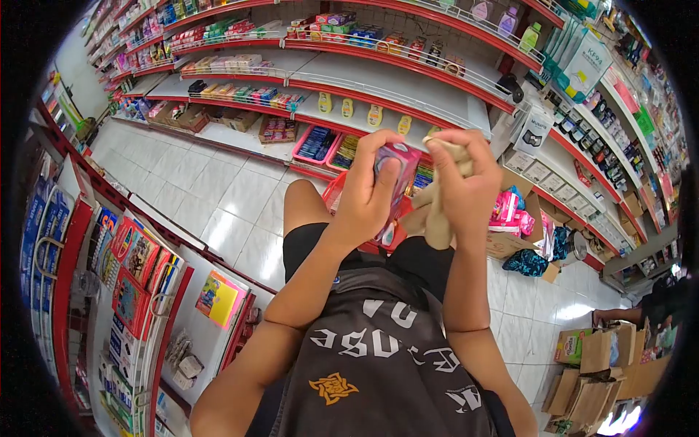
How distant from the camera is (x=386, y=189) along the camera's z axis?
0.23 meters

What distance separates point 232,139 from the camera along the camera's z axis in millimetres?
1200

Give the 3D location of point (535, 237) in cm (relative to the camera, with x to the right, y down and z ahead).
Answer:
(94.8, 9.1, 88.2)

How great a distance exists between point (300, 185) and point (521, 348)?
150.6 centimetres

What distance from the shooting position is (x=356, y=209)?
23.5cm

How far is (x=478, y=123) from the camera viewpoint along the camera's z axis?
73.6 centimetres

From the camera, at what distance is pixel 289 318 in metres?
0.32

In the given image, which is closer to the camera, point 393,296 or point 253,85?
point 393,296

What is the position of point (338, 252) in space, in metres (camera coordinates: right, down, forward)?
(-0.020, 0.040, 0.273)

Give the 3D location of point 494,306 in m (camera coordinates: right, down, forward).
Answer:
(0.819, 0.507, 1.048)

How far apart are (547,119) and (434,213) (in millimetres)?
857

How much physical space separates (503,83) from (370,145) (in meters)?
0.72

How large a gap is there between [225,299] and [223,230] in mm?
647

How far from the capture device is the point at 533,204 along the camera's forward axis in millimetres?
950

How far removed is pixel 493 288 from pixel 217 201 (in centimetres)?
172.0

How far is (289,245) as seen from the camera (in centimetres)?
60.6

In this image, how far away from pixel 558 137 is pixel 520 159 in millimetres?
274

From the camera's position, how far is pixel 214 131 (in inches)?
48.95

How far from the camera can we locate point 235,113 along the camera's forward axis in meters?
1.23
